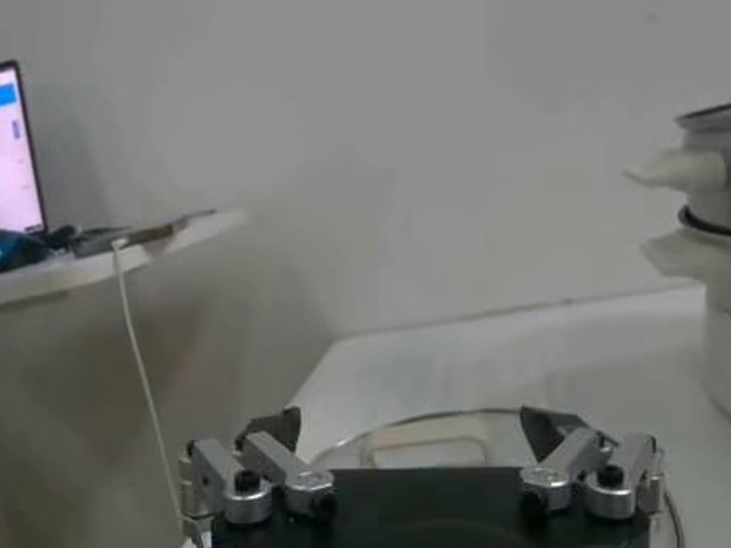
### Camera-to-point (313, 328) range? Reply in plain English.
That's 31.8 inches.

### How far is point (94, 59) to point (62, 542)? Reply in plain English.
33.8 inches

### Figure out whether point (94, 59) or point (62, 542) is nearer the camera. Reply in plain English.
Pretty sure it's point (94, 59).

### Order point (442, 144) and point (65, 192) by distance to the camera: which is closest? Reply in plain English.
Point (442, 144).

